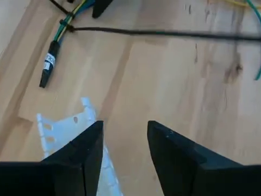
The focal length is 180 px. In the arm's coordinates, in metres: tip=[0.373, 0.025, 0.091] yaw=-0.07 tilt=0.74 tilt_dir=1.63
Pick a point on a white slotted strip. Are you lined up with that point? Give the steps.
White slotted strip: at (63, 128)
Spot straight below the gripper: (124, 147)
Gap right in the image ≈ -0.070 m
Gap up in the image ≈ 0.022 m
Image right, in the arm's axes = (cos(yaw), sin(yaw)) = (cos(-0.07), sin(-0.07)) = (0.998, -0.070)
Image up, in the arm's axes = (-sin(yaw), cos(yaw)) = (0.070, 0.998)
Move = gap right * image right + gap up * image up = -0.070 * (0.998, -0.070) + 0.022 * (0.070, 0.998) = (-0.068, 0.027) m
Target = tip + move = (0.373, 0.025) + (-0.068, 0.027) = (0.305, 0.052) m
Length of the move = sqrt((-0.068)^2 + 0.027^2) = 0.073 m
Lined up (within 0.02 m)? 0.073 >= 0.02, so no
